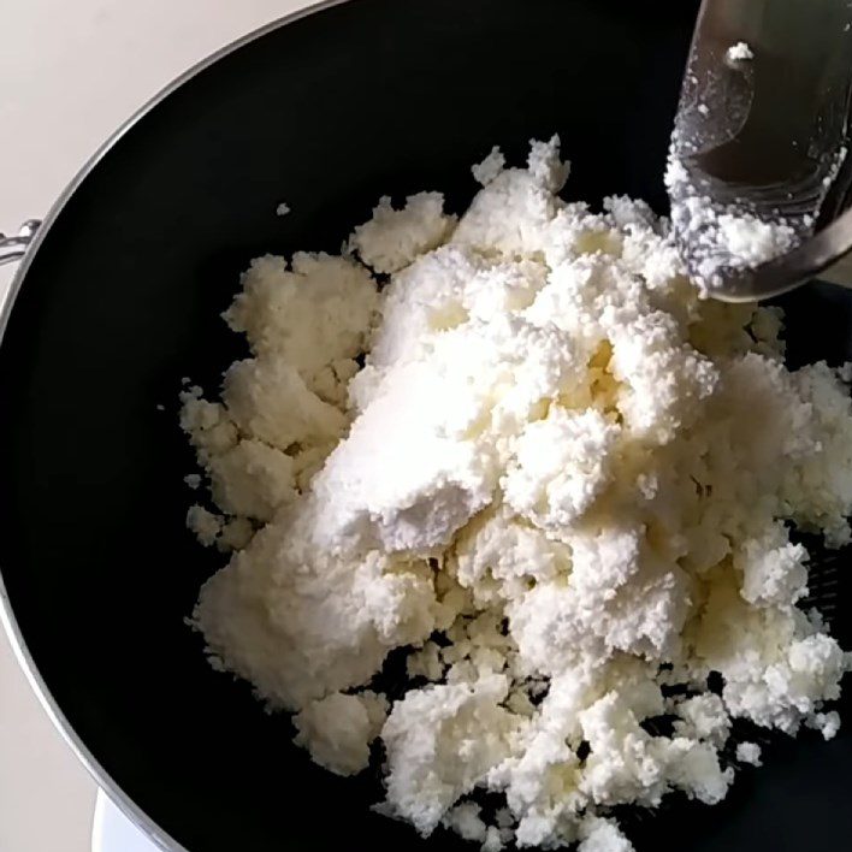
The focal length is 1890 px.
- How far is the clump of white mixture at <525, 512> located from the spot at pixel <106, 556>?
- 10.5cm
- Report the depth value at the spot at pixel <106, 556>.
- 47.1cm
- how far away is the clump of white mixture from the camera in this shot
- 46.9cm
- Could you work out the distance between the spot at pixel <53, 639> and the spot at pixel <288, 577>?
- 6.6cm
